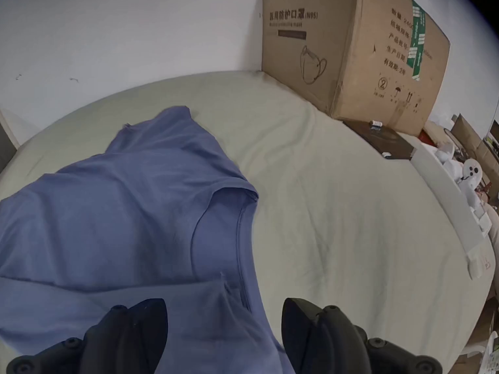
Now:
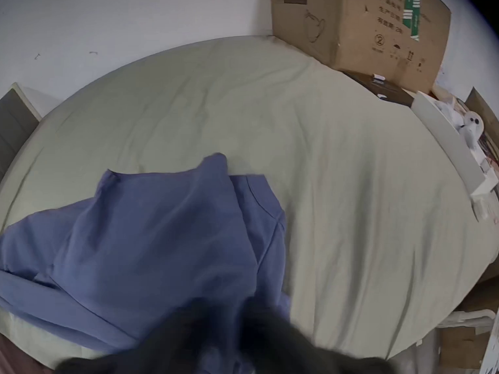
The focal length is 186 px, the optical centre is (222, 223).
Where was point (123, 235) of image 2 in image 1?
hidden
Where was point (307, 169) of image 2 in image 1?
[321, 296]
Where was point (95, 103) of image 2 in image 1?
[68, 148]
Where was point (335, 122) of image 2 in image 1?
[348, 212]
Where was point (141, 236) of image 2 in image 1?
hidden
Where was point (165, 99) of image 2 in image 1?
[145, 165]
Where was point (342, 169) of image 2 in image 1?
[357, 286]
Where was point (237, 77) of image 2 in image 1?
[231, 136]
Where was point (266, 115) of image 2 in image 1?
[272, 209]
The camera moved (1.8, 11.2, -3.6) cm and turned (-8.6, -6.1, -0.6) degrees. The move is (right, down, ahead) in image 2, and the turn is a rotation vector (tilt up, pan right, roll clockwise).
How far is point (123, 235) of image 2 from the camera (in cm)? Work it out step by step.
Same point in image 1: hidden, so can't triangulate
Depth by eye: about 20.2 cm
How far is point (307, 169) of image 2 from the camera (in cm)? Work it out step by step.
Same point in image 1: (321, 296)
Lens distortion: too large to triangulate
Depth by eye: about 19.3 cm
